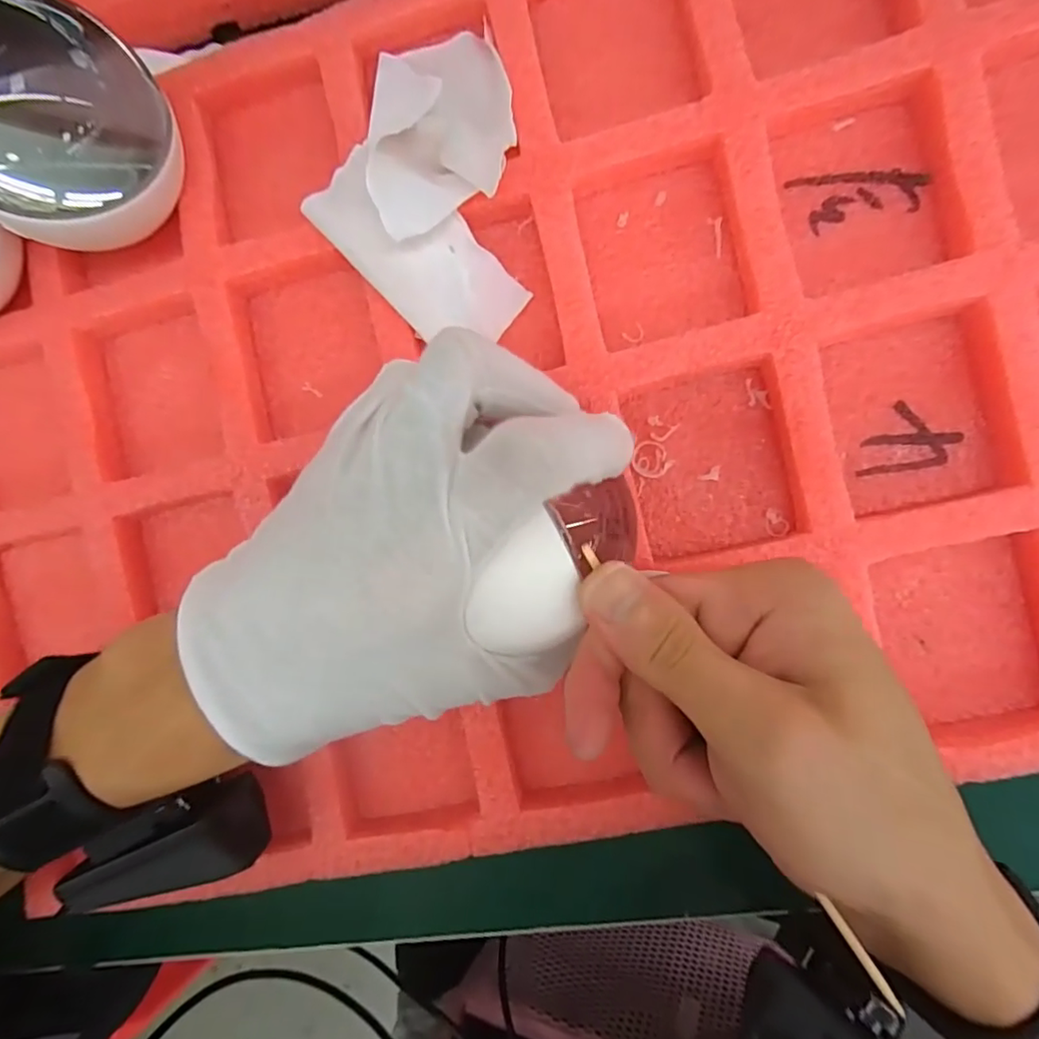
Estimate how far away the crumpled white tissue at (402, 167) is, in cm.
21.0
